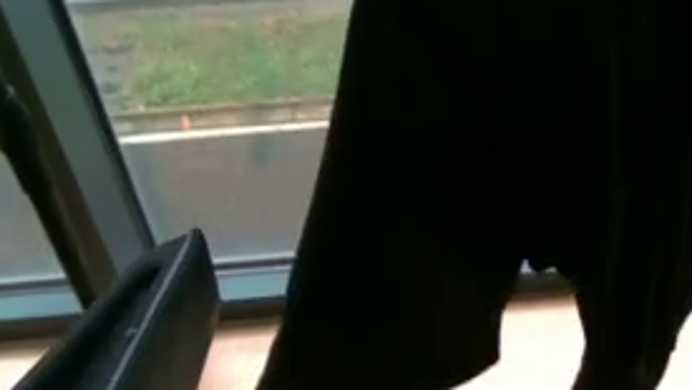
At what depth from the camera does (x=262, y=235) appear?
158.5 cm

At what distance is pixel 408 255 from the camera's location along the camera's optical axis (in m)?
0.52

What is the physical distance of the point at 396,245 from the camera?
1.680 feet

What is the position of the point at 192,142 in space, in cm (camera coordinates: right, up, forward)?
(-24.6, 8.3, 142.0)

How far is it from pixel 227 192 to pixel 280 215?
11.0 centimetres

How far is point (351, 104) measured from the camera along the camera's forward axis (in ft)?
1.56

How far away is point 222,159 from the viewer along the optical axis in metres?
1.45

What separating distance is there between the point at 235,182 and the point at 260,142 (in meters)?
0.10

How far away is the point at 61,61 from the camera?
3.781 feet

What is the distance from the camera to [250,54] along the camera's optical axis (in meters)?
1.31

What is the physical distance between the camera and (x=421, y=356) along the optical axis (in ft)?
1.83

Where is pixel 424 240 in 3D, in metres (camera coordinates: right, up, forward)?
(0.050, -0.029, 0.513)

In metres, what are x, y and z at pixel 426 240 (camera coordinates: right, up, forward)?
(0.052, -0.029, 0.514)

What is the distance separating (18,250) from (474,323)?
48.55 inches

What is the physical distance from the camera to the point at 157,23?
1265 mm
